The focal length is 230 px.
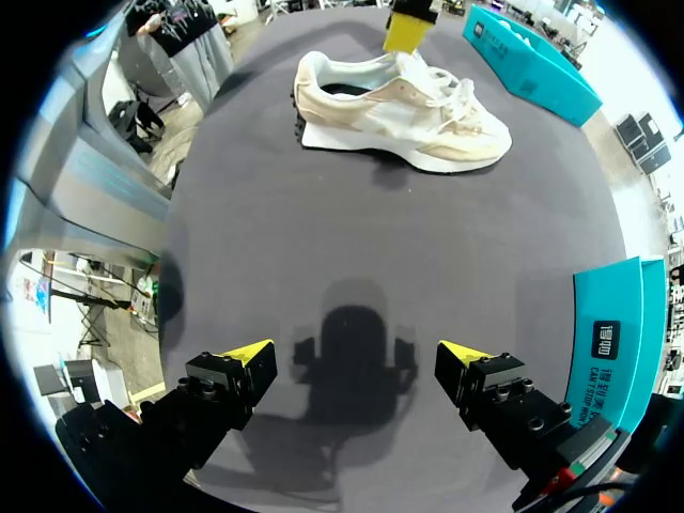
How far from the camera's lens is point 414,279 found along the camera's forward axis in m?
0.238

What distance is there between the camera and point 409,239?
9.67 inches

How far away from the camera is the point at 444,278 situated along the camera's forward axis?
0.238m

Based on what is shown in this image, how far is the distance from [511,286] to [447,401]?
161mm

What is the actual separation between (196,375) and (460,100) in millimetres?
313

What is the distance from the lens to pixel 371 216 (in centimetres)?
25.1

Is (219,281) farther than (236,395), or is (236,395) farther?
(219,281)

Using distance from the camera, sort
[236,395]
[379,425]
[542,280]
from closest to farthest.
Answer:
1. [236,395]
2. [379,425]
3. [542,280]

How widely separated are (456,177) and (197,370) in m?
0.315

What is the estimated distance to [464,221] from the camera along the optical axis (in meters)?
0.249

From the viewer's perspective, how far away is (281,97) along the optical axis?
11.51 inches

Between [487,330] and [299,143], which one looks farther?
[299,143]

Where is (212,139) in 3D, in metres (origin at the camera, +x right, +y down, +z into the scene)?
(-0.245, -0.209, 0.280)

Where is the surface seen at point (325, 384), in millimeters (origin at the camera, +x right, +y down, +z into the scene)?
(-34, 132, 218)

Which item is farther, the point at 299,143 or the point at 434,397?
the point at 299,143

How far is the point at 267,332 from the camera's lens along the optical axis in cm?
22.8

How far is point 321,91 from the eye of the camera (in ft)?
0.592

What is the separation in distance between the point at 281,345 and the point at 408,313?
14.3 centimetres

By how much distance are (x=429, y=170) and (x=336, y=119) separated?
0.433 feet

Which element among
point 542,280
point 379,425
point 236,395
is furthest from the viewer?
point 542,280

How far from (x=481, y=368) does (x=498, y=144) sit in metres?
0.288

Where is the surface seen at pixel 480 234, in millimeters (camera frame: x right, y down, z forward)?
(152, -35, 246)

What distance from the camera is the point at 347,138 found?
24.2 cm
